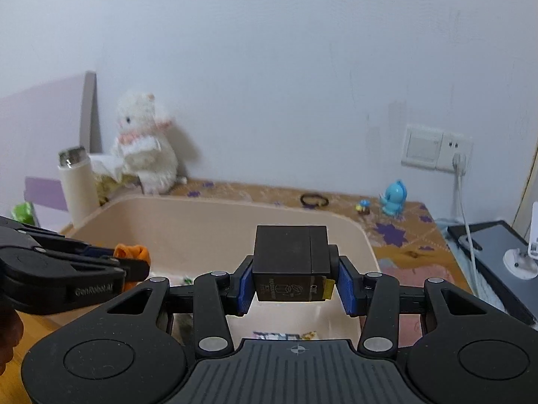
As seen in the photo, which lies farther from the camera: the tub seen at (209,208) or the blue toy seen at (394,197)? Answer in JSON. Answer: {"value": "blue toy"}
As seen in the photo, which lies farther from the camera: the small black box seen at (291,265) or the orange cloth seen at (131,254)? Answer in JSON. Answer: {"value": "orange cloth"}
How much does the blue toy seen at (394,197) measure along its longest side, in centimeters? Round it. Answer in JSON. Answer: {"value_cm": 8}
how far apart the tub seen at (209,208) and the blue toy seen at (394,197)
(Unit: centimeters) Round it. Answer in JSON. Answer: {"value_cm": 38}
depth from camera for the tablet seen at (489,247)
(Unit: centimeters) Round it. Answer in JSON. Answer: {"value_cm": 52}
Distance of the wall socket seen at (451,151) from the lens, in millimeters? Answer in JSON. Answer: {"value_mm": 569}
